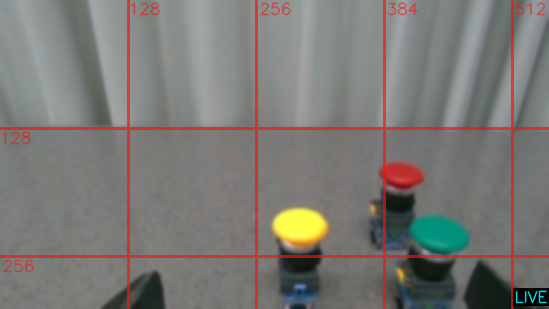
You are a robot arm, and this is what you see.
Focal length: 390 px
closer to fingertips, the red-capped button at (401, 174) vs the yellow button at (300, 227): the yellow button
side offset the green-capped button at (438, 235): right 103mm
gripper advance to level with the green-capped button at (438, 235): 134mm
